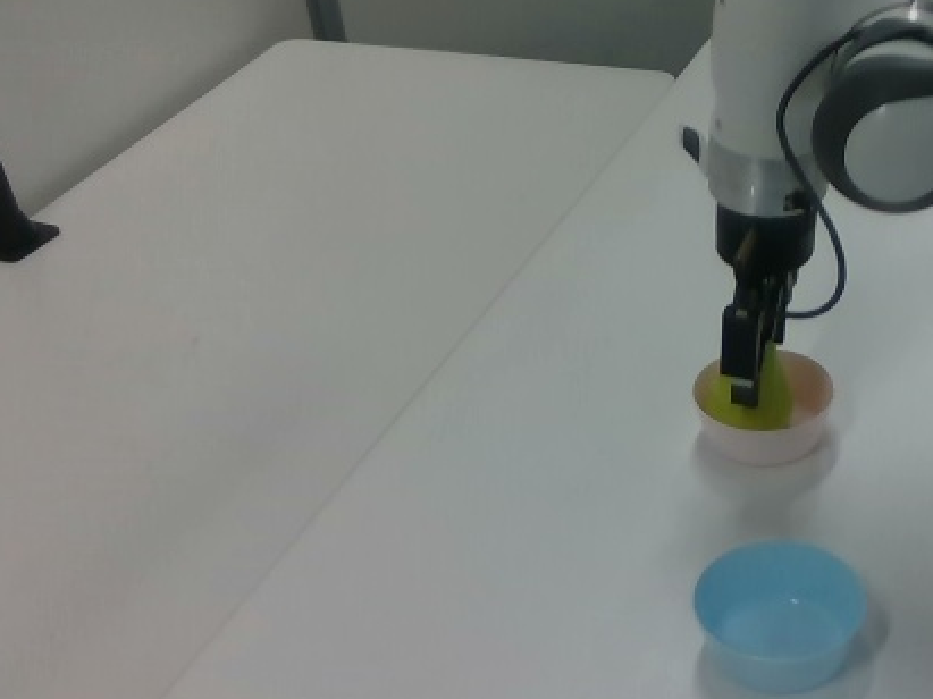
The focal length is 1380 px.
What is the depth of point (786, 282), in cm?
106.4
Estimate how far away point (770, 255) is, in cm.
99.9
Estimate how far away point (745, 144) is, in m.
0.941
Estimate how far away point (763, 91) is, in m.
0.910
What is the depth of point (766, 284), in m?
1.020
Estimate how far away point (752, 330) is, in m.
1.002
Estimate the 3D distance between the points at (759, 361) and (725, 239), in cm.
9.9
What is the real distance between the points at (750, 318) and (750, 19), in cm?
21.9
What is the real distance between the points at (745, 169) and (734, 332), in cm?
12.4
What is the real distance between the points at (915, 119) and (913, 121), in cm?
0.2
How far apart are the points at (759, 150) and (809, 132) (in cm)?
3.6
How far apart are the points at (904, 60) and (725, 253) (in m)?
0.230
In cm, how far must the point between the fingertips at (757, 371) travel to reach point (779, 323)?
4.6
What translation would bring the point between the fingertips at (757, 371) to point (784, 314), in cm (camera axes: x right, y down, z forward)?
2.3, -4.6, 0.7
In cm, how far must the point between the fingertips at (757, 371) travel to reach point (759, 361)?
7.1
